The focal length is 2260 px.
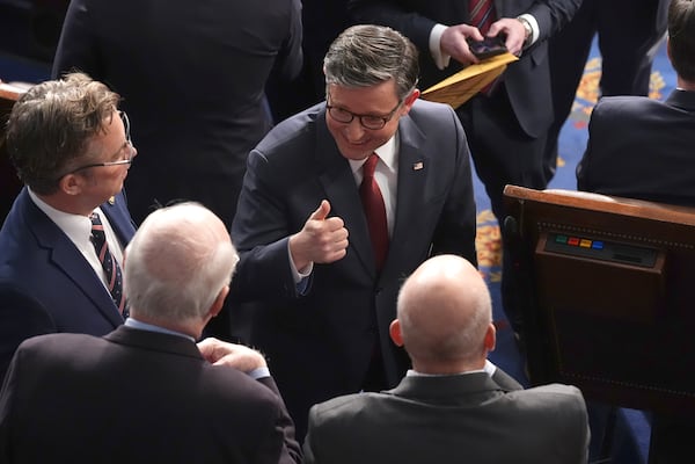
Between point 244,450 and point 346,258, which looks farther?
point 346,258

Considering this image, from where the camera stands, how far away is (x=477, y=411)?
416 centimetres

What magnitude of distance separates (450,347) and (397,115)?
1457 mm

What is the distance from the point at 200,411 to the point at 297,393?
2.05m

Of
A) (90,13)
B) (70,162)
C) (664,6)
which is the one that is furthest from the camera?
(664,6)

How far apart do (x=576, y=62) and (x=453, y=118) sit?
3.43 meters

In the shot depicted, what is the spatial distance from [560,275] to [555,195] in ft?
0.98

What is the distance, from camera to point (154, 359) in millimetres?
4207

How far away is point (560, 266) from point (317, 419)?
5.53 feet

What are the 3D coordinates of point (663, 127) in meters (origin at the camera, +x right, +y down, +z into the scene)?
(0.83, -0.28, 5.93)

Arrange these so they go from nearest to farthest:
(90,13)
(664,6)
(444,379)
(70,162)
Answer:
(444,379), (70,162), (90,13), (664,6)

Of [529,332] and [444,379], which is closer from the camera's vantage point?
[444,379]

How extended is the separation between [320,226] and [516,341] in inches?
118

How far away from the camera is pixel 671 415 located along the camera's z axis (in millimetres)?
6395

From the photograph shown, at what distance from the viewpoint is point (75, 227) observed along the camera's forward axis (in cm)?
517

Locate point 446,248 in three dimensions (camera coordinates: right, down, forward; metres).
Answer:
(0.26, 0.04, 6.00)

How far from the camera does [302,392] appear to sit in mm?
6152

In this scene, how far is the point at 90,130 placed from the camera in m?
5.12

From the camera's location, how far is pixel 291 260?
5.40 m

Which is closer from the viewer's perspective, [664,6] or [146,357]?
[146,357]

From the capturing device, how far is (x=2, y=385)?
449 cm

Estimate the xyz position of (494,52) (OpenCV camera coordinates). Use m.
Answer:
(0.46, -0.56, 7.10)

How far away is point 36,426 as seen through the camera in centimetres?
416
